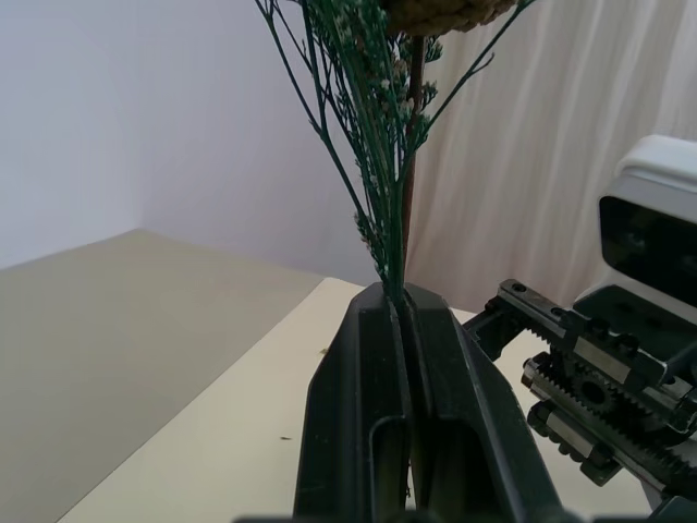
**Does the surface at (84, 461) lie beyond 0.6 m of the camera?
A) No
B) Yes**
A)

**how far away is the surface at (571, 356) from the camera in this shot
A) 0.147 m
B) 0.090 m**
A)

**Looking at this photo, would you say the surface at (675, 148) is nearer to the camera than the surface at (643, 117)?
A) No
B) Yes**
B)

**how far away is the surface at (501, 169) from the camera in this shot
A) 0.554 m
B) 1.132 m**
B)

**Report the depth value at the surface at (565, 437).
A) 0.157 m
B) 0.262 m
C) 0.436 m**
A)

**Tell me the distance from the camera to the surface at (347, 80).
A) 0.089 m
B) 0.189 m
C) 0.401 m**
A)

